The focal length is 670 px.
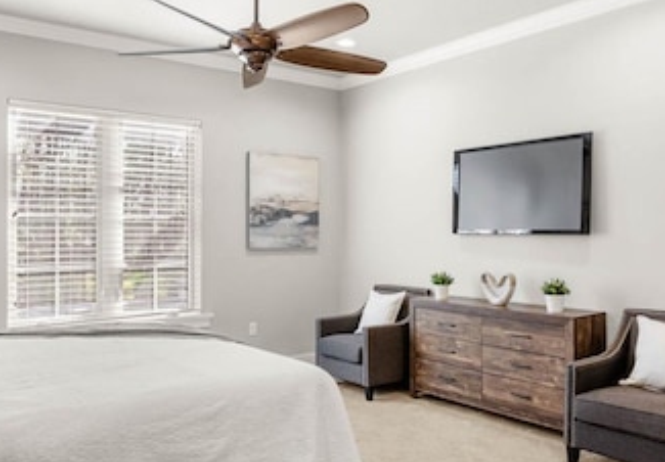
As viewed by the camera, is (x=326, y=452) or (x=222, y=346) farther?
(x=222, y=346)

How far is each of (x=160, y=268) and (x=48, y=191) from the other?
1052 mm

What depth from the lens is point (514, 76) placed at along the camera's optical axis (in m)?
4.90

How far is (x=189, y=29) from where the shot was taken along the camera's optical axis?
4798mm

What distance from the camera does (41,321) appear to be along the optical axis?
466cm

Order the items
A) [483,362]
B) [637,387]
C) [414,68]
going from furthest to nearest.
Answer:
[414,68] > [483,362] > [637,387]

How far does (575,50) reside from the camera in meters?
4.51

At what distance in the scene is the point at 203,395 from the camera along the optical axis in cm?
232

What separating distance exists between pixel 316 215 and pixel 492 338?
221cm

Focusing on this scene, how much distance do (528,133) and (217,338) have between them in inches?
108

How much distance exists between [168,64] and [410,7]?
201 centimetres

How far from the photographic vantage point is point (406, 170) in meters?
5.74

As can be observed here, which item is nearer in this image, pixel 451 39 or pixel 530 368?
pixel 530 368

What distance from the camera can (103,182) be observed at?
16.4 ft

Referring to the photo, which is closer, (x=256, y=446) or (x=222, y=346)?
(x=256, y=446)

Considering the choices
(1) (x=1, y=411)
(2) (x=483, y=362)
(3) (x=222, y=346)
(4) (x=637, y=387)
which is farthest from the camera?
(2) (x=483, y=362)

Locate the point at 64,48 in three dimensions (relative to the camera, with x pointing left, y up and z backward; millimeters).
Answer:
(1950, 1327, -4768)

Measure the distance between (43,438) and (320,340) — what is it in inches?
145

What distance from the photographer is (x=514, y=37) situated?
16.0 ft

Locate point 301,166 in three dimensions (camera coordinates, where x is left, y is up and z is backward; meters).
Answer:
(0.29, 0.58, -6.06)

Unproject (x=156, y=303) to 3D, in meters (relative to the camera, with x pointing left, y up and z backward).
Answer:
(1.41, -0.58, -5.24)

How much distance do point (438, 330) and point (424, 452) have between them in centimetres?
123

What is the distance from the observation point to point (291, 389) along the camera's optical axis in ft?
8.39
